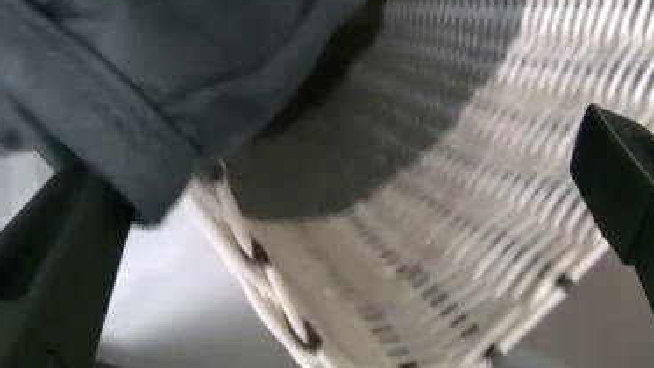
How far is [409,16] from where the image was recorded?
445mm

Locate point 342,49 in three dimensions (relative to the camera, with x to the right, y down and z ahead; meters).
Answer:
(0.014, -0.120, 0.498)

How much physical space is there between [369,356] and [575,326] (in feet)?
2.250

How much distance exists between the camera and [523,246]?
0.269 meters

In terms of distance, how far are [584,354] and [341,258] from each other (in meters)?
0.631

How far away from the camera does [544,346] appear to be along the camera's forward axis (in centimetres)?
84.3

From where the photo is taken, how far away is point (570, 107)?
0.305m

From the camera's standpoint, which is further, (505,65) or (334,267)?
(505,65)

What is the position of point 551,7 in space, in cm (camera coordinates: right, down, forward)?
(13.8, -10.8, 33.9)

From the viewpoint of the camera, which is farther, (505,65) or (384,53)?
(384,53)

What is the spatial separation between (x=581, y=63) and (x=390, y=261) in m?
0.154

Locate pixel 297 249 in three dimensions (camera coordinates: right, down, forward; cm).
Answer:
(-1.6, 3.5, 30.9)

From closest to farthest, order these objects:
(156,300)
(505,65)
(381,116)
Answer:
(505,65) → (381,116) → (156,300)

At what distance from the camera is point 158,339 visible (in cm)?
64.6

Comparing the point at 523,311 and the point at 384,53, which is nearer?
the point at 523,311

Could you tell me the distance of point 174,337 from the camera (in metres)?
0.655

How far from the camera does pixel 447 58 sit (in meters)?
0.395

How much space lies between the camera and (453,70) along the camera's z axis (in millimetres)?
387

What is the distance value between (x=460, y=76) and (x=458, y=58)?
17 millimetres

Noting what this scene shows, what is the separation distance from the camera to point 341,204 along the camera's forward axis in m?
0.354

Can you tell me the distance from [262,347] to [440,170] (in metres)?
0.456

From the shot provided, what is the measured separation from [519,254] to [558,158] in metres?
0.059

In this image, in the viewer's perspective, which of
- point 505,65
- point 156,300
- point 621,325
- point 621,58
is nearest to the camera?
point 621,58
